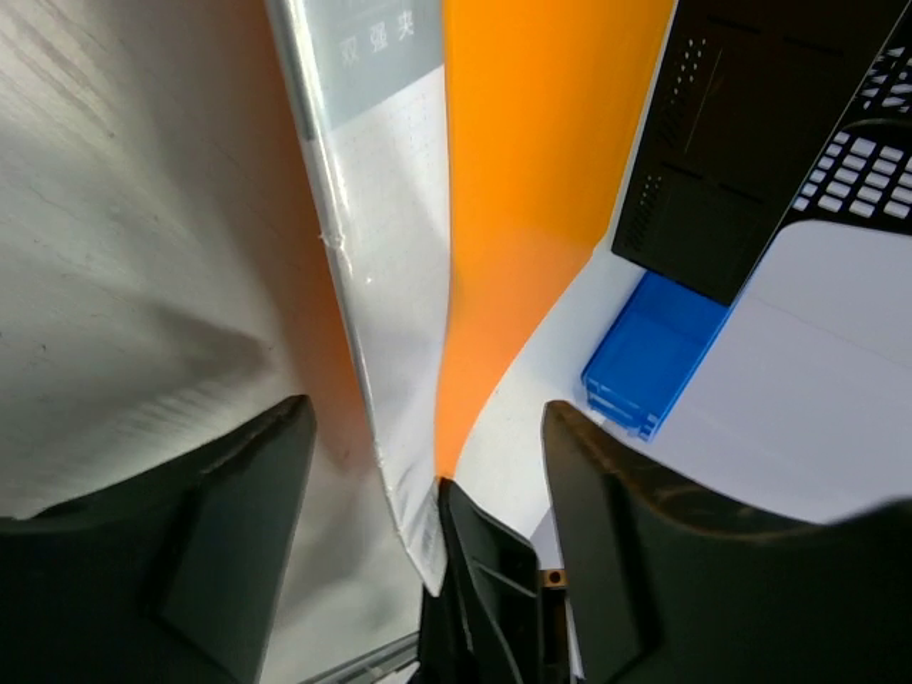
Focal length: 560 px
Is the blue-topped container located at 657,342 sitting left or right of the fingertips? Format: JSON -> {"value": "right"}
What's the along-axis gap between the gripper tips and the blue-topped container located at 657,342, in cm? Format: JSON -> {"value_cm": 26.7}
